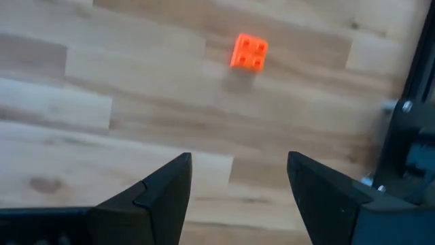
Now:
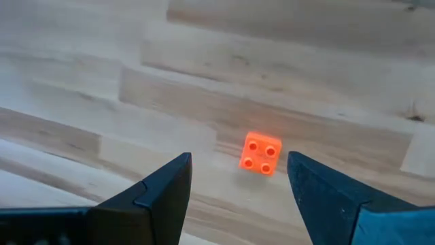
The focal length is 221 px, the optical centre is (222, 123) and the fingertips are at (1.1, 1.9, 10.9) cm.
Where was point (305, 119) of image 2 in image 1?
[282, 24]
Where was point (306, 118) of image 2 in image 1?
[283, 23]
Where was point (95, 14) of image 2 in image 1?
out of view
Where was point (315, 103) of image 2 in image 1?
[289, 9]
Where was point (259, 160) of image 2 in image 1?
[252, 55]
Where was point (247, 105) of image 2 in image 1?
[233, 10]
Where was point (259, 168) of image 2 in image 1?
[252, 62]
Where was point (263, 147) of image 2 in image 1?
[255, 43]
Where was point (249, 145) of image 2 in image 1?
[243, 41]
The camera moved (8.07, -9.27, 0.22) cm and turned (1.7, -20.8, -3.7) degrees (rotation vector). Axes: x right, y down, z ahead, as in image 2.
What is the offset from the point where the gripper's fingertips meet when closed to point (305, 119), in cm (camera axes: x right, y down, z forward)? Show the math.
Match in image 1: (282, 24)
Lens distortion: small
Without the rotation = (282, 24) rotated by (-1.7, 20.8, 3.7) degrees = (389, 21)
Disparity in y = 21 - 119 = -98 px
Pixels from centre = 21 - 123 = -102 px
Depth = (focal length * move down - pixels from centre * move ahead) / disparity = (221 * (-9.27) - (-102) * 0.22) / (-98) = (-2048.67 - (-22.44)) / (-98) = -2026.23 / (-98) = 20.7 cm
Right of the camera = (x - centre x) * depth / focal length = (305 - 222) * 20.7 / 221 = 7.8 cm
Down from the camera = (y - centre y) * depth / focal length = (119 - 123) * 20.7 / 221 = -0.4 cm
Offset = (right, down, depth) - fingertips = (7.8, -0.4, 20.7) - (1.1, 1.9, 10.9) = (6.7, -2.3, 9.8) cm
Between the fingers? no
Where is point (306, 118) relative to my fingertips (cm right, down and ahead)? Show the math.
Match in image 1: (283, 23)
Lens distortion: small
Without the rotation = (283, 23) rotated by (-1.7, 20.8, 3.7) degrees = (390, 20)
Disparity in y = 20 - 118 = -98 px
Pixels from centre = 20 - 123 = -103 px
Depth = (focal length * move down - pixels from centre * move ahead) / disparity = (221 * (-9.27) - (-103) * 0.22) / (-98) = (-2048.67 - (-22.66)) / (-98) = -2026.01 / (-98) = 20.7 cm
Right of the camera = (x - centre x) * depth / focal length = (306 - 222) * 20.7 / 221 = 7.9 cm
Down from the camera = (y - centre y) * depth / focal length = (118 - 123) * 20.7 / 221 = -0.5 cm
Offset = (right, down, depth) - fingertips = (7.9, -0.5, 20.7) - (1.1, 1.9, 10.9) = (6.8, -2.4, 9.8) cm
Between the fingers? no
